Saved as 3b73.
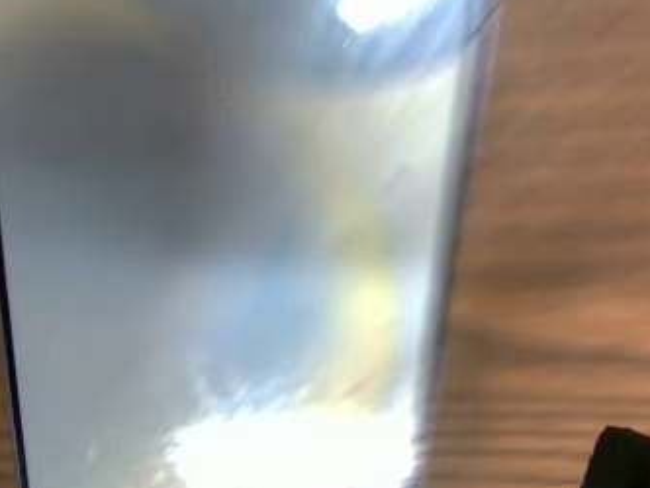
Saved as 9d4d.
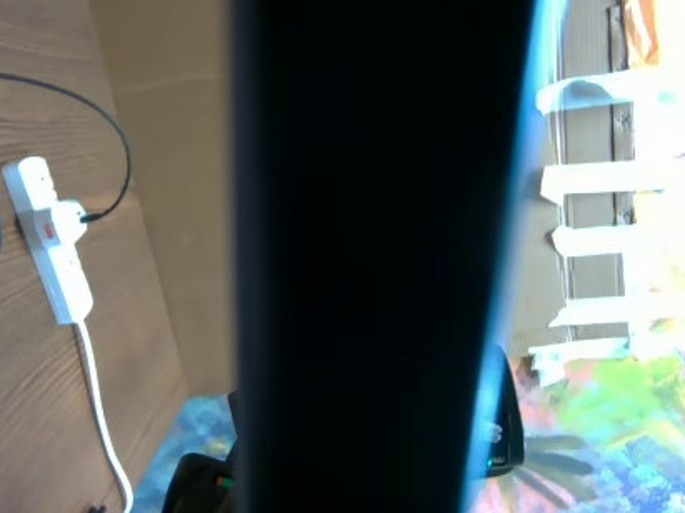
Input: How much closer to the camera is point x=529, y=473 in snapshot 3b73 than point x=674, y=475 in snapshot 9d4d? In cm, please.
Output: 95.6
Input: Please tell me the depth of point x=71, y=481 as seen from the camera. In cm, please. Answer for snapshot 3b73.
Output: 11.4
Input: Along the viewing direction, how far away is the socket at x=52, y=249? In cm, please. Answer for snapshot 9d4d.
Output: 62.6
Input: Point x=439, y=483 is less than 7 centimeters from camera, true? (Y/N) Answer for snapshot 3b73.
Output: N
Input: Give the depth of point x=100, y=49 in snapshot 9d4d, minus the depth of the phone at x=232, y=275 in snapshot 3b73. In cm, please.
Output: 80.5
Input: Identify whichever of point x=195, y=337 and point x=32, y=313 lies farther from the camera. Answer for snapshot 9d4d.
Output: point x=195, y=337
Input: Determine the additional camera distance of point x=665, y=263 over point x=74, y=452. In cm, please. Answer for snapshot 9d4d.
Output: 33.6
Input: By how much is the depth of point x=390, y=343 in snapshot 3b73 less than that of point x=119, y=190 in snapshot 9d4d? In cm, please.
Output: 76.6
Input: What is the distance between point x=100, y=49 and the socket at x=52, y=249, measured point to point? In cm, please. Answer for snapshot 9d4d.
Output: 45.5
